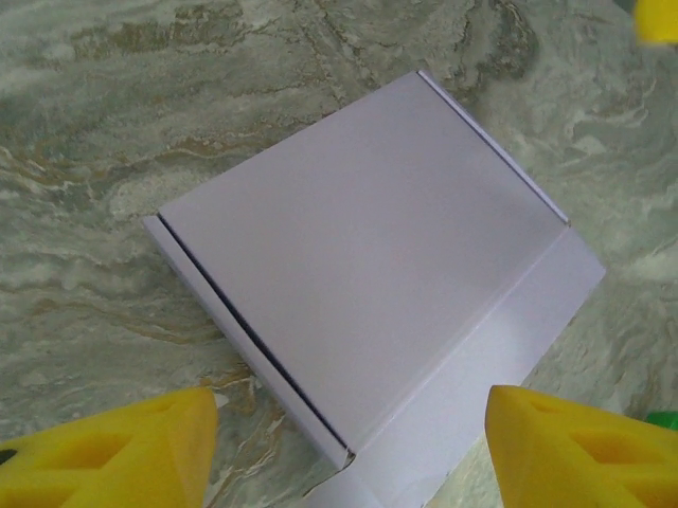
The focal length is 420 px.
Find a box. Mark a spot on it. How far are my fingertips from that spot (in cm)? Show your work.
Where the fingertips would meet: at (350, 410), depth ≈ 9.3 cm
Box: at (389, 272), depth ≈ 21.1 cm
Forward = object depth − fingertip depth = 21.1 − 9.3 = 11.8 cm
Right of the fingertips ≈ 2.2 cm
Down from the fingertips ≈ -2.6 cm
Straight-line distance = √(forward² + right² + down²) = √(11.8² + 2.2² + (-2.6)²) = 12.3 cm
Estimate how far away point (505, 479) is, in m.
0.083
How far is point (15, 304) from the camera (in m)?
0.198
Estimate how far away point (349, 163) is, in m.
0.231
